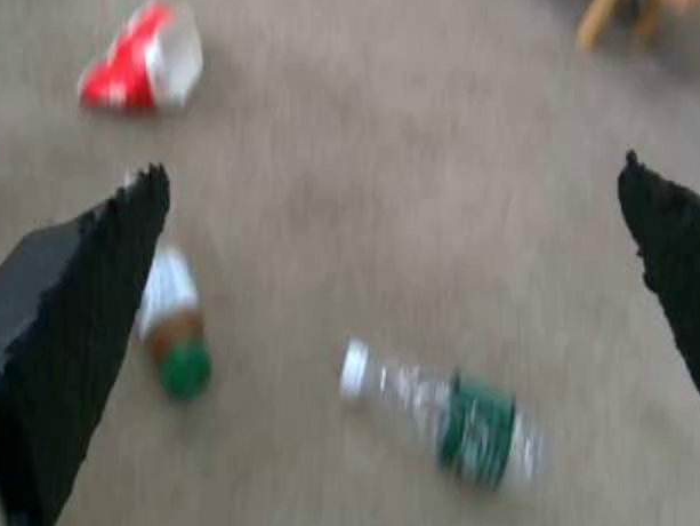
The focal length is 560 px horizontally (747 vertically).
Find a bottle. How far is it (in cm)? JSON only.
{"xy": [475, 431], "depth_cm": 45.2}
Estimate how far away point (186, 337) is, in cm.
45.0
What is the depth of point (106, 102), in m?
0.632
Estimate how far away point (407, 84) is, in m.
0.815
